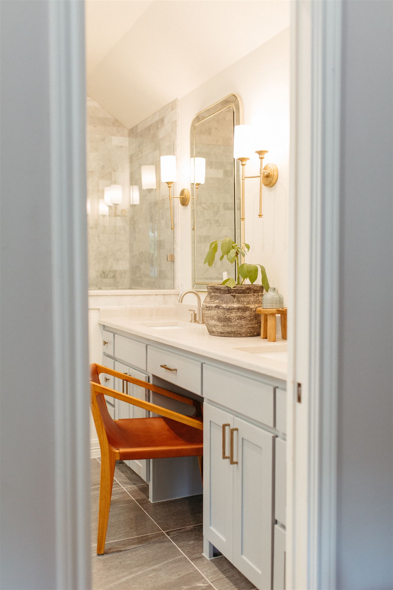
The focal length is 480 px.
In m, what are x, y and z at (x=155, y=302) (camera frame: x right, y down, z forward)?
(-0.29, 0.05, 3.43)

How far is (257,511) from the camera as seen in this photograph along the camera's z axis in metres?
1.56

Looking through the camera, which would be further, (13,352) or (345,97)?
(345,97)

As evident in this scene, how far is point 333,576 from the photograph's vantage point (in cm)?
104

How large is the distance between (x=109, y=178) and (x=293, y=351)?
290 cm

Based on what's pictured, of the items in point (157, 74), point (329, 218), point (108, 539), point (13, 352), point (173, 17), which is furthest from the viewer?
point (157, 74)

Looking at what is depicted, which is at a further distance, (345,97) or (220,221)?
(220,221)

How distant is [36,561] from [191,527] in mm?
1562

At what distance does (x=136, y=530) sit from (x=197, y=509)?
33cm

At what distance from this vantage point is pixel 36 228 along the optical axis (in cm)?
72

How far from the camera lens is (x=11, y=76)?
2.29ft

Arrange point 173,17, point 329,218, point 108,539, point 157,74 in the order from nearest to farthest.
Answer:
point 329,218 → point 108,539 → point 173,17 → point 157,74

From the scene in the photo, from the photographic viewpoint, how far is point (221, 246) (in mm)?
2312

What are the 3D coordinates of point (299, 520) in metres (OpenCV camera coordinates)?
(0.23, 0.50, 1.07)

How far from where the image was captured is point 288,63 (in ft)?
7.16

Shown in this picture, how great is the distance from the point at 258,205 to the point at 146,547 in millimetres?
1655

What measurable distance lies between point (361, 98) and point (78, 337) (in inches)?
30.4

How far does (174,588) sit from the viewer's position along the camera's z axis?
67.7 inches

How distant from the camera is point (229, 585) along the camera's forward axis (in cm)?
174

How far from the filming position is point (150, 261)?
3607 millimetres

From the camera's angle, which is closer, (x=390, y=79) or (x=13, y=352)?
(x=13, y=352)

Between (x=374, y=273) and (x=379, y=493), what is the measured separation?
0.50 m

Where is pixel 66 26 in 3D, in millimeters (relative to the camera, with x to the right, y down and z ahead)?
(-197, -406, 732)
